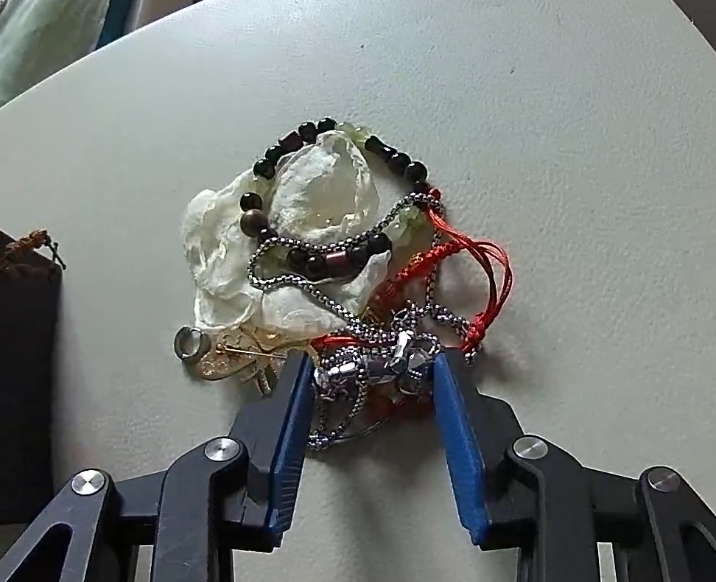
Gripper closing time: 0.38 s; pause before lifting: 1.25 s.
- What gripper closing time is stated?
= 0.38 s
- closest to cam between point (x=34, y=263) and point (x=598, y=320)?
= point (x=598, y=320)
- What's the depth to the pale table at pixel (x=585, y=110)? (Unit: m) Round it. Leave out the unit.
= 0.14
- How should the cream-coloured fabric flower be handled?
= Gently, without crushing the petals.
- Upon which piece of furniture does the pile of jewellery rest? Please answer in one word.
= Table
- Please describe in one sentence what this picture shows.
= A gripper with blue-padded jaws is positioned at a tangled pile of jewellery, including a dark beaded bracelet, silver-coloured chain and red cord, together with a cream fabric flower, on a pale surface.
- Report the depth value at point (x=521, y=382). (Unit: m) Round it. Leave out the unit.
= 0.12
